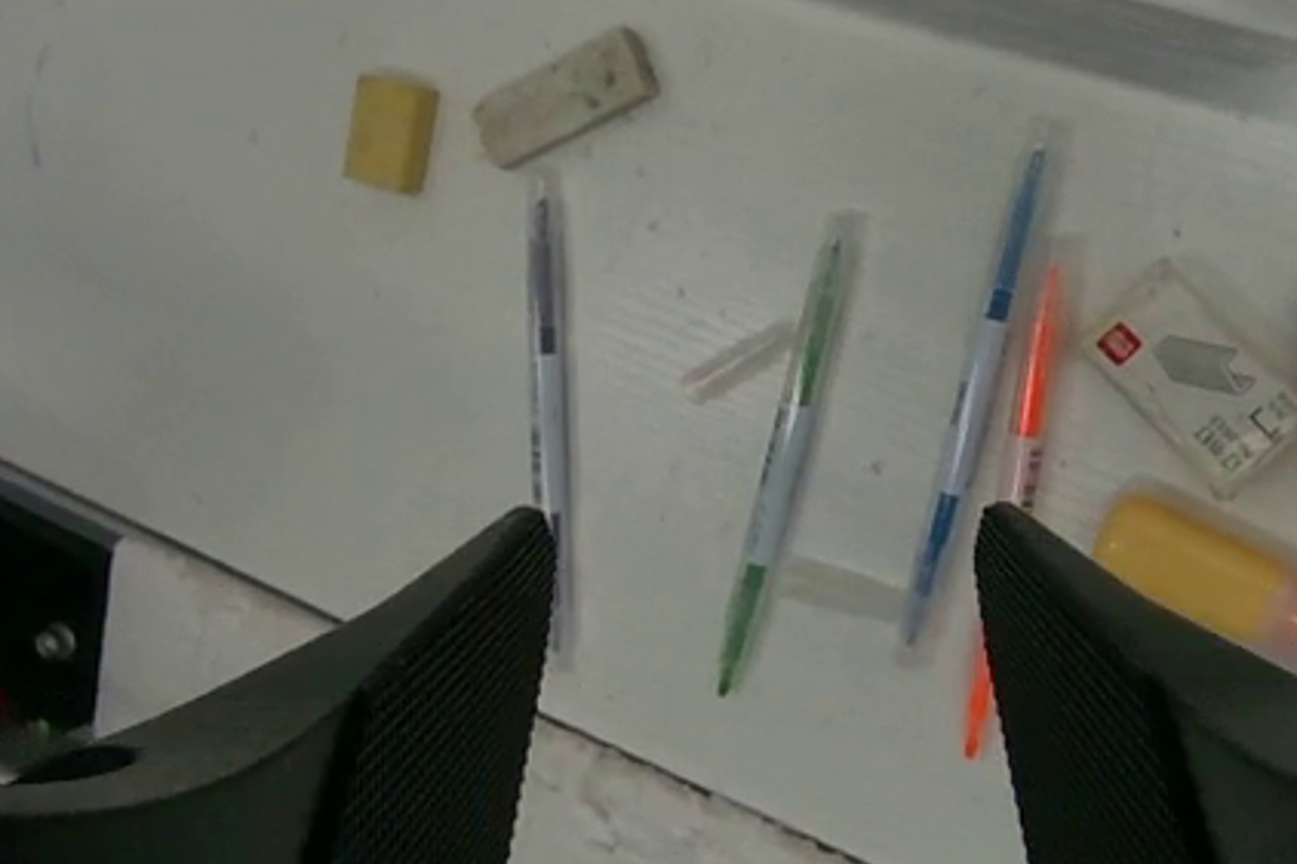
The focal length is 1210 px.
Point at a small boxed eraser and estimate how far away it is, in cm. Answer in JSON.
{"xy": [1163, 348], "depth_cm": 29.2}
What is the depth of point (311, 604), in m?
0.407
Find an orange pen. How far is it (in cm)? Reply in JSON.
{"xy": [1034, 388], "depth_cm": 31.3}
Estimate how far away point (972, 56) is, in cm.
31.3
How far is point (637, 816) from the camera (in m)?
0.368
